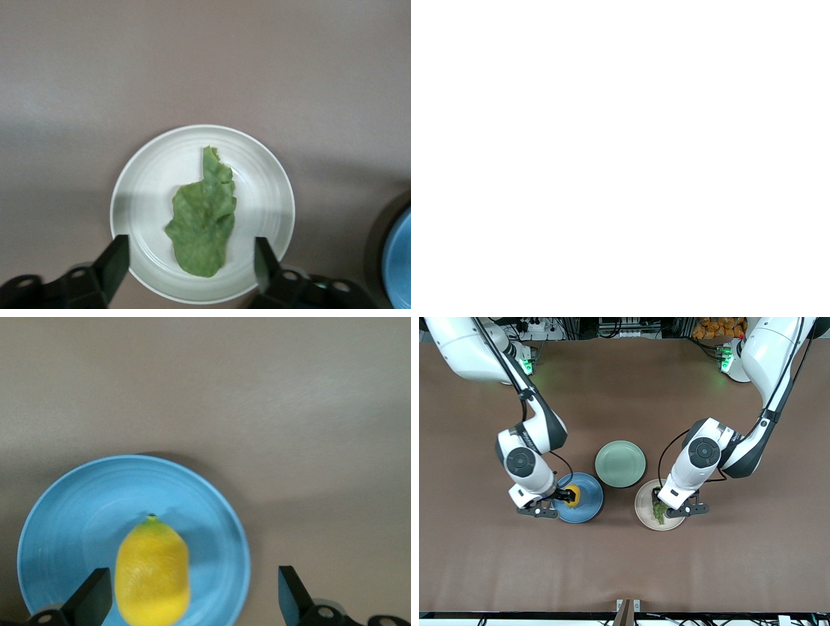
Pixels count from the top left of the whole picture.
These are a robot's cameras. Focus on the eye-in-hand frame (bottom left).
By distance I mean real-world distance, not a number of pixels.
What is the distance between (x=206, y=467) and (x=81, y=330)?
16.3cm

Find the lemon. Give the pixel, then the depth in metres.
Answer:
[153, 577], 0.211 metres

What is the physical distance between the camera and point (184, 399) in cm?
25.5

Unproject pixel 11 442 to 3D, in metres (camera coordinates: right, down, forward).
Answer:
(-0.176, -0.026, 0.261)

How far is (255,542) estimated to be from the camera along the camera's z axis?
271 millimetres

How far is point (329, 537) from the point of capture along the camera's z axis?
0.886 feet

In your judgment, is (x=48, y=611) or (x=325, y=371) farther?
(x=325, y=371)

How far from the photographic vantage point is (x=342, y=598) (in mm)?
278

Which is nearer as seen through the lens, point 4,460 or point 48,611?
point 48,611

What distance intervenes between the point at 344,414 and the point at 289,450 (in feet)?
0.197

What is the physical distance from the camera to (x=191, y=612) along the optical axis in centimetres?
26.8

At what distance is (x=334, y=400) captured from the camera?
0.254 meters

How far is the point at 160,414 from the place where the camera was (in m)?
0.257

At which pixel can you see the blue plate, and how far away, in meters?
(66, 509), 0.254 meters

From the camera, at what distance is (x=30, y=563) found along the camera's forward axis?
0.819ft

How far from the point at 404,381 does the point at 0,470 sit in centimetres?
37.8

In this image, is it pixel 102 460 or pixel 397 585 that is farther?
pixel 397 585

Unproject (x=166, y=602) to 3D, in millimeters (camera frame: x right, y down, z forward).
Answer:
(-29, 98, 215)

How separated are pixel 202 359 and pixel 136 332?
2.45 inches
